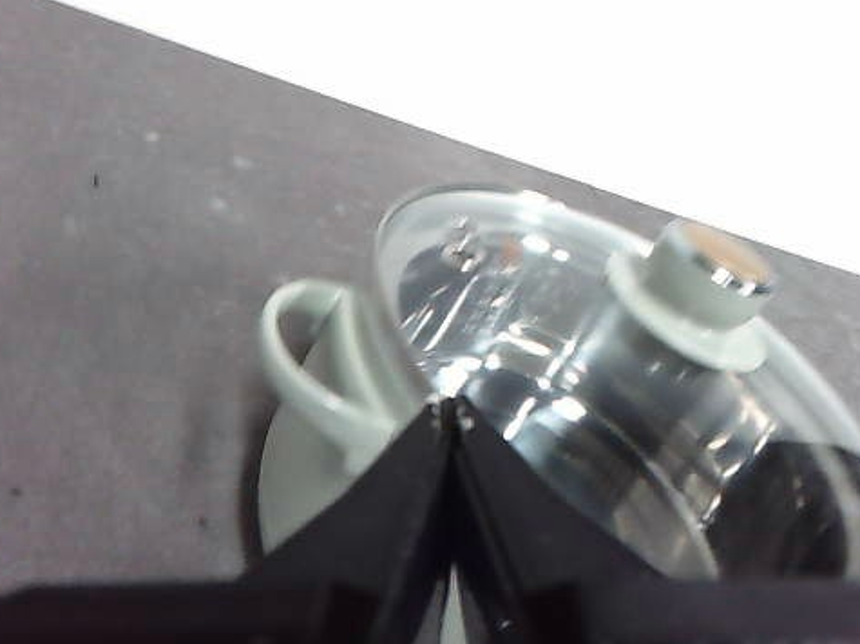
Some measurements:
Input: If the lid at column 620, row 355 stays put and the pot handle is nudged so they separate, which way is the pot handle nudged, right or left, as the camera sees it?
Output: left
Input: Which side edge of the image does the pot handle manage to be nearer to than the lid, right or left?
Output: left
